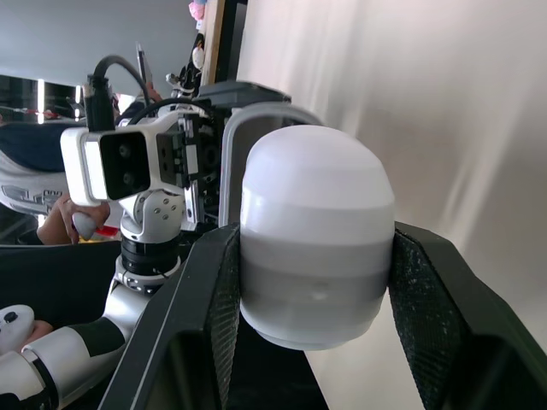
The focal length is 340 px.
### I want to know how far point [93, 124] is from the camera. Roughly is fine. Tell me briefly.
About 20 cm from the camera.

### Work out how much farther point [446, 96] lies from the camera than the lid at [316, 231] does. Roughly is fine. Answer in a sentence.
Point [446, 96] sits 5 cm further back.

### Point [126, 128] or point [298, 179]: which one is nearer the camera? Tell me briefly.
Point [298, 179], I think.

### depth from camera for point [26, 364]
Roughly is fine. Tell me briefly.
About 30 cm.

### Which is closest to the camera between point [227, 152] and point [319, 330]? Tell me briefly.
Should be point [319, 330].

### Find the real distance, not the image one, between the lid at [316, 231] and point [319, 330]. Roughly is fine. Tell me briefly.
3 cm or so.

